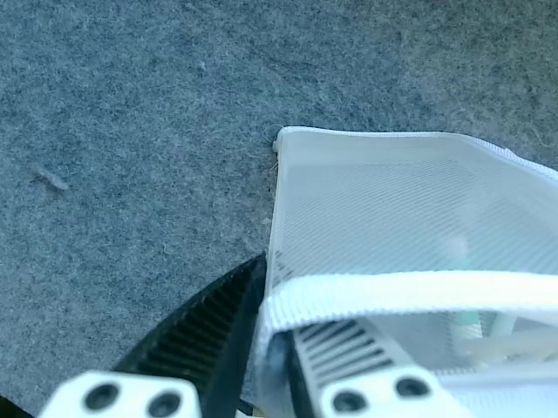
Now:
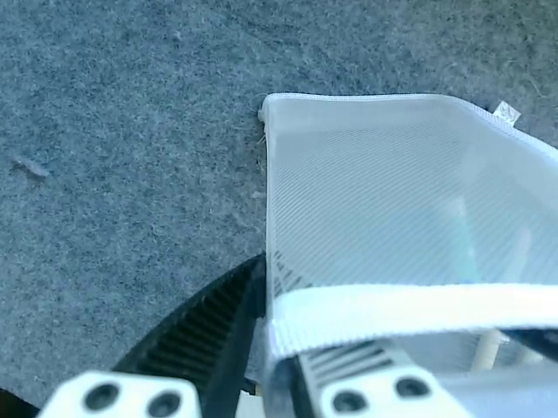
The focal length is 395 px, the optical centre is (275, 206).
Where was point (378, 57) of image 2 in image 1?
[390, 98]
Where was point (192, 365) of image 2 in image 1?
on the gripper
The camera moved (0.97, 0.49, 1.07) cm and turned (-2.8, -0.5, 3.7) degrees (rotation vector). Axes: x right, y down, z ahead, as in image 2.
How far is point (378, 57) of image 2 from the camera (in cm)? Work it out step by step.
In image 1: (390, 98)
Lens distortion: small
With the camera's turn undone = (390, 98) rotated by (2.8, 0.5, -3.7) degrees = (388, 69)
Parallax in y = 69 − 57 = 12 px
Pixels from centre = 69 − 206 = -137 px
Depth = (focal length × move down − pixels from centre × move ahead) ÷ parallax = (395 × 0.49 − (-137) × 1.07) ÷ 12 = (193.55 − (-146.59)) ÷ 12 = 340.14 ÷ 12 = 28.3 cm
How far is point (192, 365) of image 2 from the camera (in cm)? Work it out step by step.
In image 1: it moves with the camera, so can't triangulate
Depth ≈ 8.8 cm
